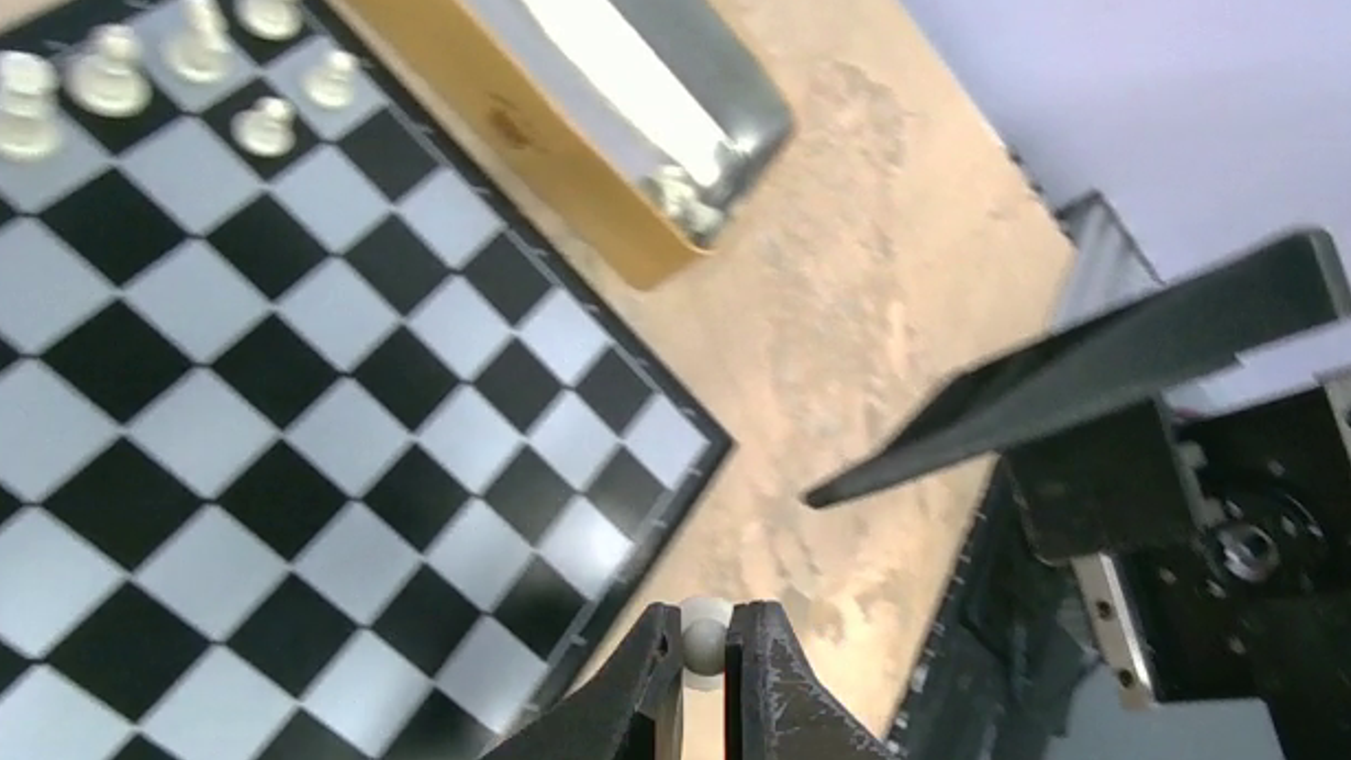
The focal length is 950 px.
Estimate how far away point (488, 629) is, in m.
0.35
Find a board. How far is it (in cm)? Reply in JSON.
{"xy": [255, 512], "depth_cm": 30.9}
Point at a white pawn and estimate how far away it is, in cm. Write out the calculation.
Position in the image: (108, 84)
Endpoints: (97, 29), (114, 117)
Apparent span = √((114 - 97)² + (117 - 29)²) = 90 px
True span ≈ 3.0 cm
Distance = focal length × true span / apparent span = 950 × 3.0 / 90 = 31.7 cm
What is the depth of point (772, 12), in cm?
55.2
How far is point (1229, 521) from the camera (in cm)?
24.2
